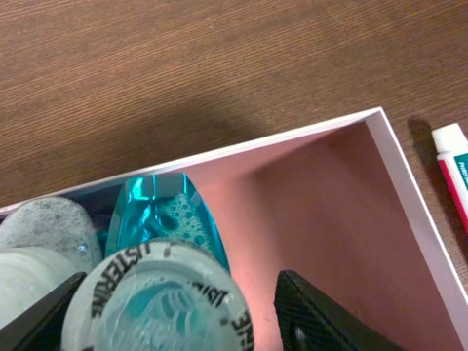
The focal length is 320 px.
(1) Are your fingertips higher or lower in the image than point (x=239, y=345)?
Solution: higher
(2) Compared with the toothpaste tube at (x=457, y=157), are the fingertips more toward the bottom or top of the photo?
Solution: bottom
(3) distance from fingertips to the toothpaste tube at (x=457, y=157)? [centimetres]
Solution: 23.5
